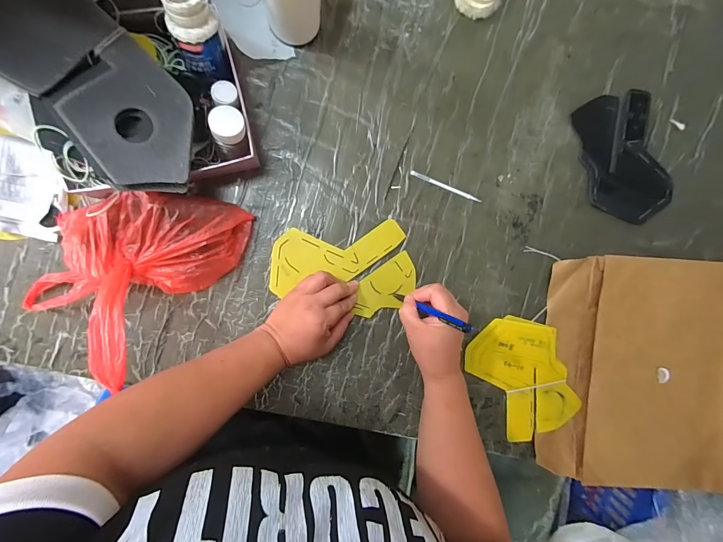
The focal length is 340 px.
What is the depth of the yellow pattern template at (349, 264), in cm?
46.8
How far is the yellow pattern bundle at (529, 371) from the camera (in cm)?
51.3
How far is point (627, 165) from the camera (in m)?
0.50
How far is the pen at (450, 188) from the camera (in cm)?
48.4
